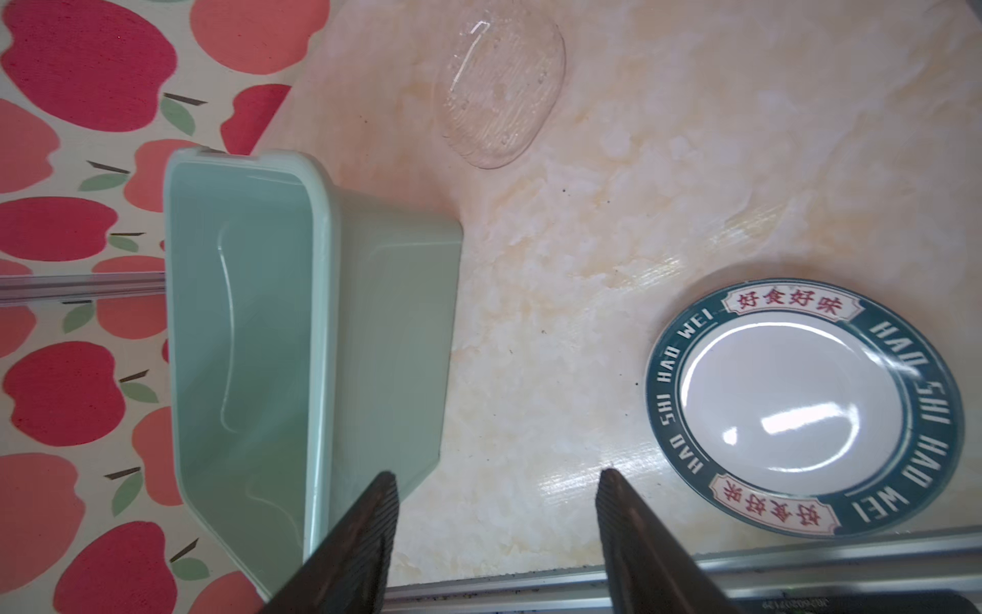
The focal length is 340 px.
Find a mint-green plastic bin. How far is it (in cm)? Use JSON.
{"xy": [288, 350], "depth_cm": 45.6}
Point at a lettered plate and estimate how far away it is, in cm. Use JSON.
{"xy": [806, 403], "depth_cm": 25.6}
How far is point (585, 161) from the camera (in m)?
0.322
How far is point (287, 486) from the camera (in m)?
0.406
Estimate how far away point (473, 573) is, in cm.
43.6
